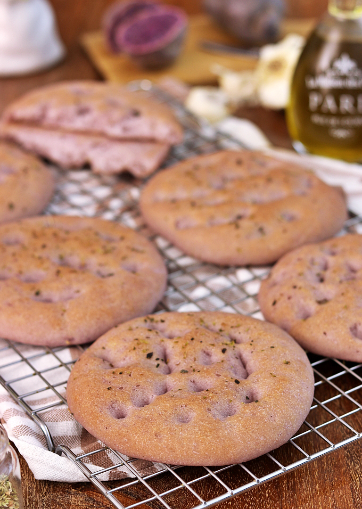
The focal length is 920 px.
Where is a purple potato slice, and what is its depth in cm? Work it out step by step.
Position in the image: (154, 36)
Endpoints: (128, 55), (185, 15)
Span in the image = √((185 − 128)² + (55 − 15)²) = 70 px
True span ≈ 5.6 cm
Depth = focal length × true span ÷ span in the image = 920 × 5.6 ÷ 70 = 73.6 cm
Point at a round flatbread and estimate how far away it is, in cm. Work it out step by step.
Position in the image: (193, 388)
Endpoints: (67, 389), (313, 388)
Span in the image = √((313 − 67)² + (389 − 388)²) = 246 px
True span ≈ 12.2 cm
Depth = focal length × true span ÷ span in the image = 920 × 12.2 ÷ 246 = 45.6 cm
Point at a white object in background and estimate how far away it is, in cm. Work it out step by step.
Position in the image: (278, 70)
Endpoints: (266, 107), (290, 33)
Span in the image = √((290 − 266)² + (107 − 33)²) = 78 px
True span ≈ 5.8 cm
Depth = focal length × true span ÷ span in the image = 920 × 5.8 ÷ 78 = 68.4 cm
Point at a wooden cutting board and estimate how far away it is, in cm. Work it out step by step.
Position in the image: (189, 57)
Endpoints: (95, 65), (309, 32)
Span in the image = √((309 − 95)² + (65 − 32)²) = 217 px
True span ≈ 18.2 cm
Depth = focal length × true span ÷ span in the image = 920 × 18.2 ÷ 217 = 77.2 cm
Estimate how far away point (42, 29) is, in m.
0.737
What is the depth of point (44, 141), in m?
0.625
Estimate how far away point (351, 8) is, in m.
0.574
